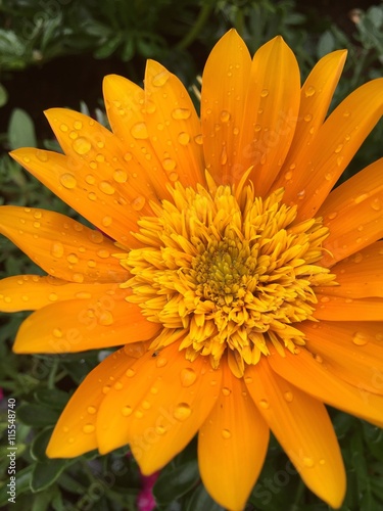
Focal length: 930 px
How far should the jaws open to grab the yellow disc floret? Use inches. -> 1.7 inches
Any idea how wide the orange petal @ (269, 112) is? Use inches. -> 0.4 inches
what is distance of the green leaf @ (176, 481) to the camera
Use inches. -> 7.4 inches
